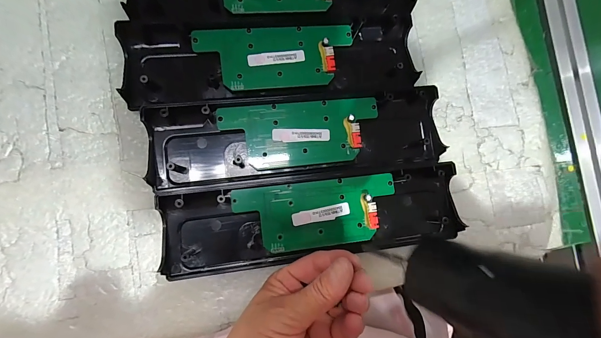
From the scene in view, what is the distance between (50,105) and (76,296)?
0.152 meters

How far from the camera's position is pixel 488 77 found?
0.896ft

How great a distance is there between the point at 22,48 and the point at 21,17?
25 mm

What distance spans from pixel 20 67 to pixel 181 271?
209 millimetres

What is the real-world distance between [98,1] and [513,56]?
39.0cm

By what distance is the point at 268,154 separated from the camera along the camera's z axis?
0.755 ft

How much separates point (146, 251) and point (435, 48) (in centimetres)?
31.9

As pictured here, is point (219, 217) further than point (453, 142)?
No

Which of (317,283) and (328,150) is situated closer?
(317,283)

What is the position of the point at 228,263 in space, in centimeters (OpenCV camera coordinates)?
(-5.8, 7.6, 22.4)

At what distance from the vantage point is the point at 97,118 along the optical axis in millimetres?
225

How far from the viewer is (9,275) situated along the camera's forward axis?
0.206 m

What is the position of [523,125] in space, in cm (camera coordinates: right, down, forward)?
(22.2, -4.3, 27.3)

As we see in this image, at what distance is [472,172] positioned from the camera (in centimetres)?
26.3

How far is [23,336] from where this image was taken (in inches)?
8.03

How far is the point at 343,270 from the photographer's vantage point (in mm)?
163

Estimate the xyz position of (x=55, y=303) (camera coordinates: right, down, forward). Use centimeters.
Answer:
(-18.4, 10.1, 20.8)

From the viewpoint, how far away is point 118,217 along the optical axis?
8.69 inches

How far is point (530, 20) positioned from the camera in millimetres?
298

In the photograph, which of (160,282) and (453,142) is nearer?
(160,282)

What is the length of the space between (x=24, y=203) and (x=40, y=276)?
5.7cm
